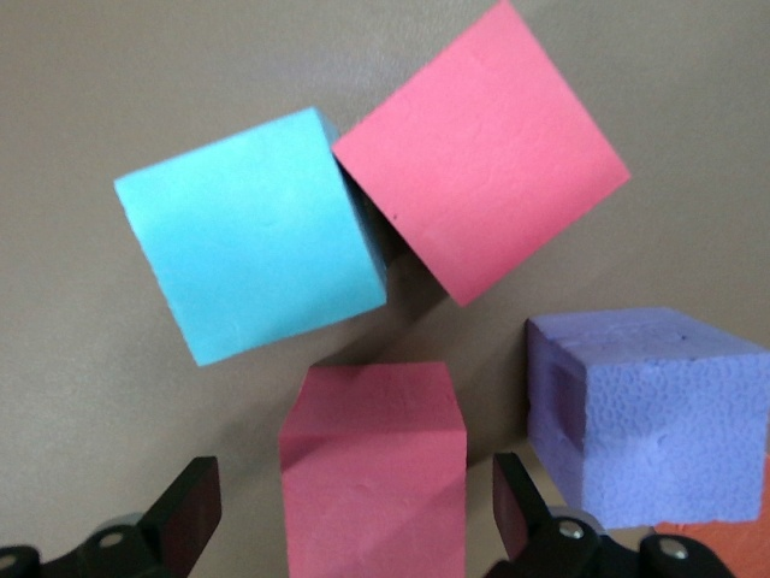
To drag a selection box from the center of the orange block seen at (741, 544) to the center of the purple block seen at (651, 400) in top-origin pixel coordinates, would the y displacement be negative or positive? -> negative
To crop this photo so the red block seen at (373, 440) stays in but the orange block seen at (741, 544) is cut off, which side should I trim from, right or left? -> right
Suppose a calibration error shifted a marker from the red block seen at (373, 440) to the orange block seen at (741, 544). In which direction is the shift, left or right? -> right
Suppose the picture is drawn on a screen starting at its bottom row. Which shows up first, the purple block seen at (651, 400) or the orange block seen at (741, 544)? -> the orange block
